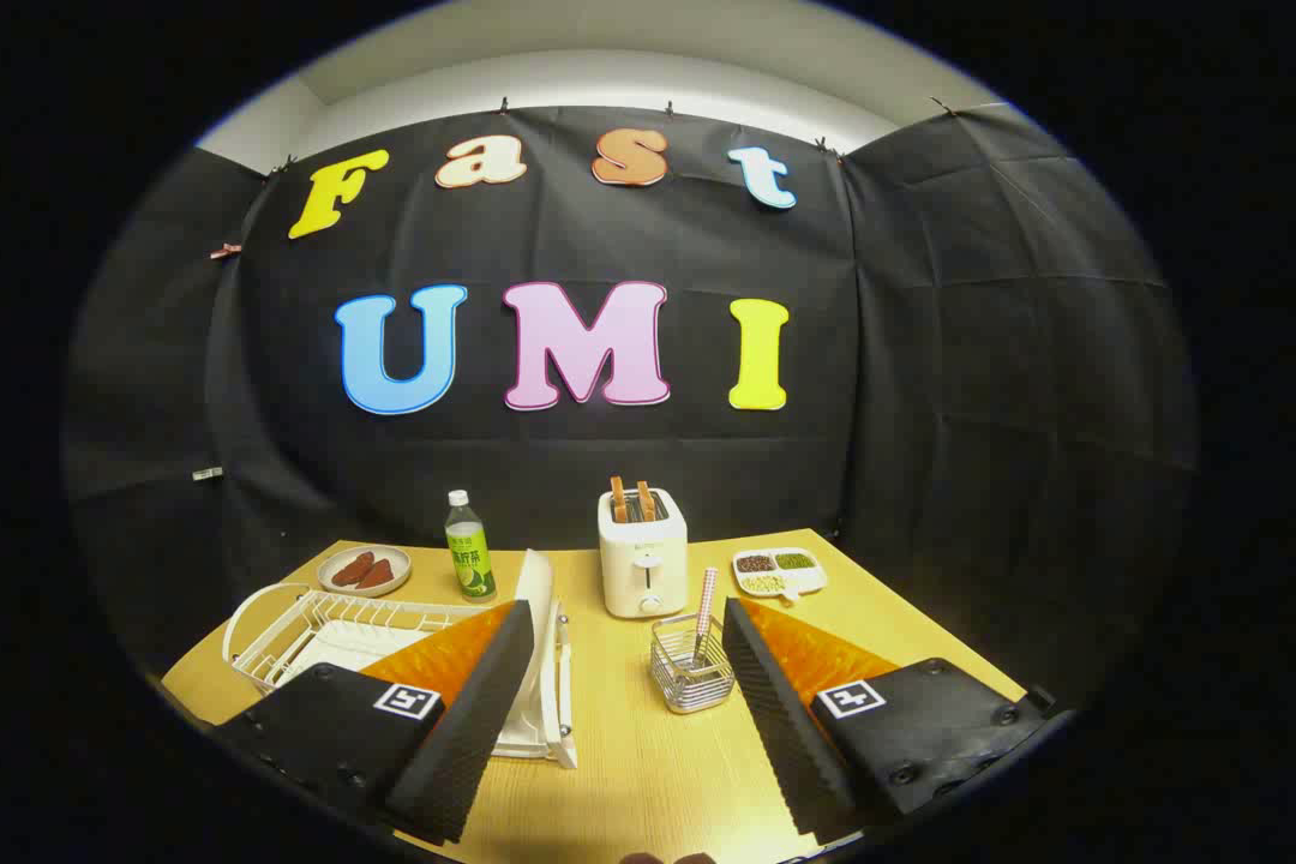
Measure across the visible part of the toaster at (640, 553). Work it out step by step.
Real size ~ 11.5 cm
Edge pixels: (600, 555), (687, 551)
Size in the image = sqrt((687 - 600)**2 + (555 - 551)**2) = 87 px
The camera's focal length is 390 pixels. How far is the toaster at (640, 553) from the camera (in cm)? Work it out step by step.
Distance from the camera = focal length * real size / size in the image = 390 * 11.5 / 87 = 51.6 cm
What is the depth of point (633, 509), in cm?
60.7
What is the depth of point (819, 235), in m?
0.852
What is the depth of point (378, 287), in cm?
66.8
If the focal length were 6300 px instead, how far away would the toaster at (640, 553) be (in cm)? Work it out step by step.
Distance from the camera = focal length * real size / size in the image = 6300 * 11.5 / 87 = 832.8 cm
